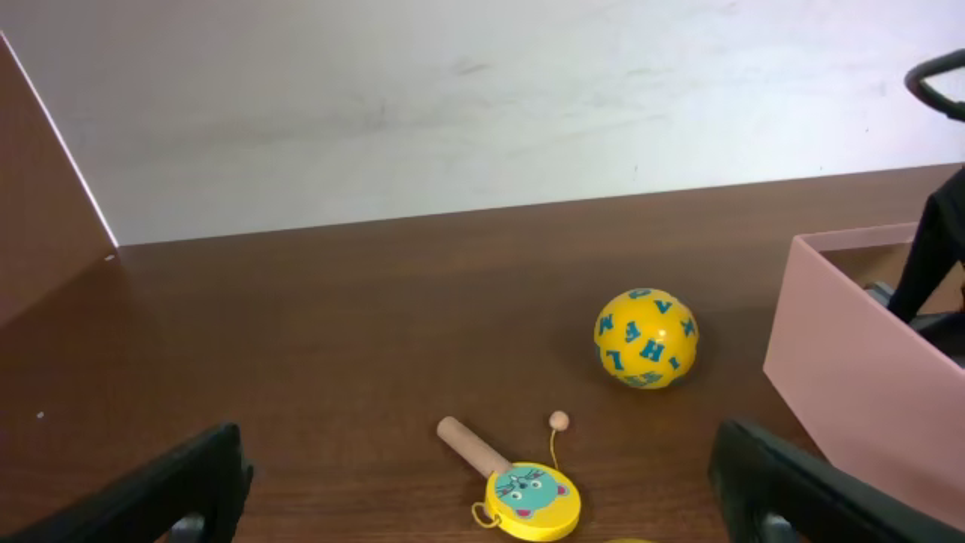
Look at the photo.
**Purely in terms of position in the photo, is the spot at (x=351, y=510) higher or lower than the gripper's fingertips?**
lower

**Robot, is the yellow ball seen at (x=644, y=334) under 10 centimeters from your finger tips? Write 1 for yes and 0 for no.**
0

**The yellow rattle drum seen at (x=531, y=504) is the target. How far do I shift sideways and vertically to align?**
right 2.4 centimeters and down 14.7 centimeters

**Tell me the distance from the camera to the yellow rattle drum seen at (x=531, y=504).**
roughly 25.3 centimeters

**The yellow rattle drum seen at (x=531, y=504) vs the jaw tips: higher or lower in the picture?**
lower

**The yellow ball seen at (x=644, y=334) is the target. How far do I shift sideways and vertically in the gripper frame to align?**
right 10.2 centimeters and down 10.1 centimeters

